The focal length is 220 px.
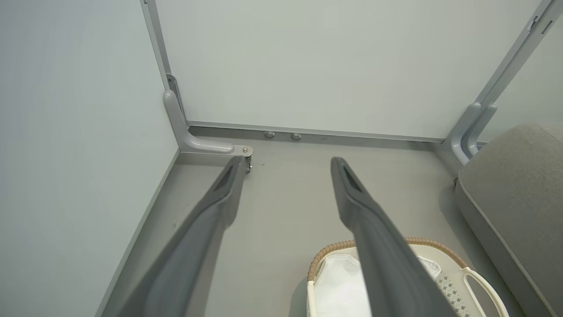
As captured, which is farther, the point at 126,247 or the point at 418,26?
the point at 418,26

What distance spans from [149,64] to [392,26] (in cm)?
56.7

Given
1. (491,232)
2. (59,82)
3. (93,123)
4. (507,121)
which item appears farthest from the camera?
(507,121)

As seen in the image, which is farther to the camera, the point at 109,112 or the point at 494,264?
the point at 494,264

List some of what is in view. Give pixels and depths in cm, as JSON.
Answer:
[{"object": "white basket", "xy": [477, 281], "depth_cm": 34.0}]

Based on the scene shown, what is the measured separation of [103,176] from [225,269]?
301mm

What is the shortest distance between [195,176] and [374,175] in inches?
22.45

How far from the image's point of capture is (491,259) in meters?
0.49

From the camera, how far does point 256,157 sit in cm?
71.8

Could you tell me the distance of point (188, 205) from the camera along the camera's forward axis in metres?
0.56

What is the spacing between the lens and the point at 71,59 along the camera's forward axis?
0.822 feet

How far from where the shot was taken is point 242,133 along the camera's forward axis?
80.5 centimetres

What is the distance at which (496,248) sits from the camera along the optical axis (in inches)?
18.32

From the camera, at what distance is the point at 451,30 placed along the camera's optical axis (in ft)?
1.74

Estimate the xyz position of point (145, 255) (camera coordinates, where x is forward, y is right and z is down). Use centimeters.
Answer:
(46.2, -30.5, 23.2)

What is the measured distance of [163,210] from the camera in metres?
0.55

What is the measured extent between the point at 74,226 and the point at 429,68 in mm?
838

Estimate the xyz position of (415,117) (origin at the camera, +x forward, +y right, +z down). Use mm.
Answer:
(712, 444, -111)
